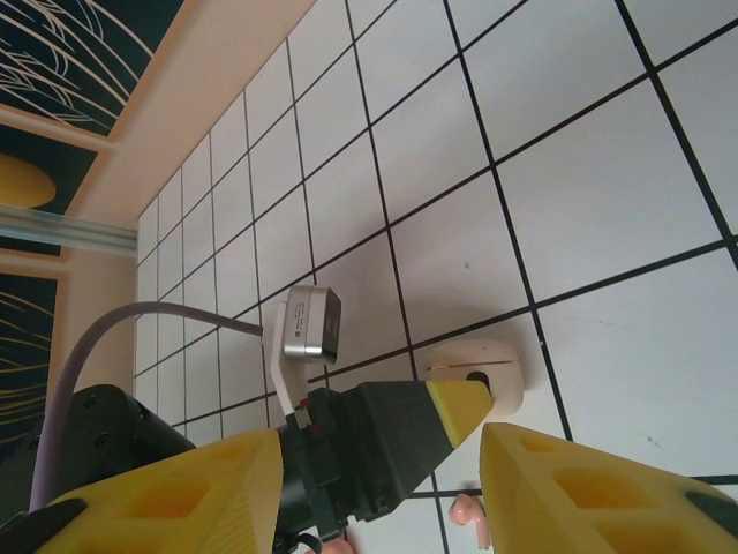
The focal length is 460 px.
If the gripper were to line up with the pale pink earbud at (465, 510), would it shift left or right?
right
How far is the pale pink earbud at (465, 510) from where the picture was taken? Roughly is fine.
27 cm
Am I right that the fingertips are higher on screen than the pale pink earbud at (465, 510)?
yes
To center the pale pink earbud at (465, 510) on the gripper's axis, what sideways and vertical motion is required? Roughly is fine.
6 cm right, 17 cm down
